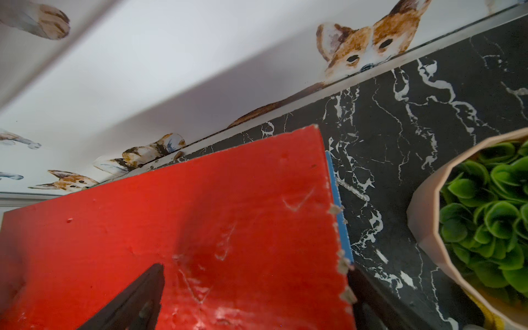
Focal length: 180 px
Distance from the end of the fingers to the potted plant at <468, 206>, please. Report lengths in cm. Format: JSON
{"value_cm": 19.3}

